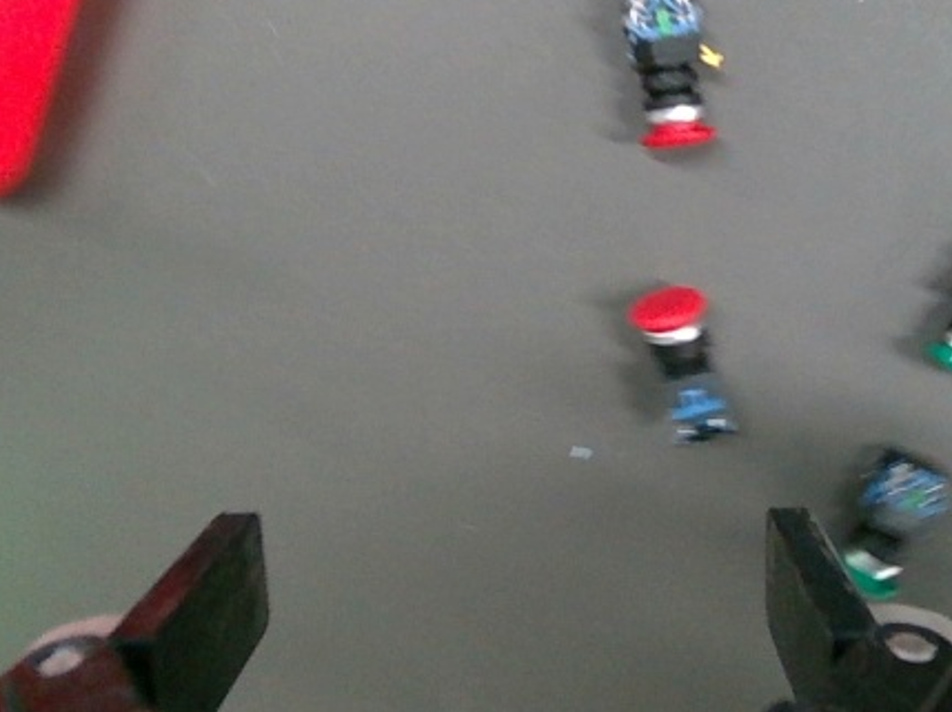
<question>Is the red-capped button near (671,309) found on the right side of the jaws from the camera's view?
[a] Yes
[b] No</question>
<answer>a</answer>
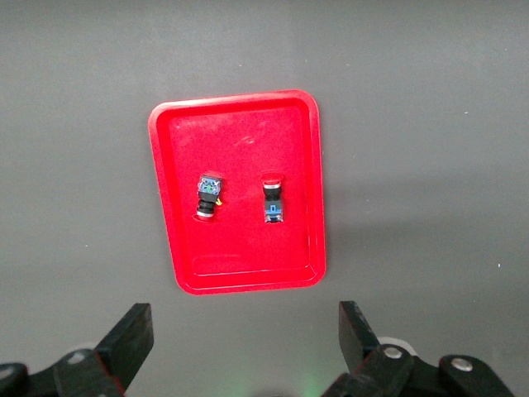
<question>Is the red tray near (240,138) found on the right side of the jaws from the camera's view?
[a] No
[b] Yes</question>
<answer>a</answer>
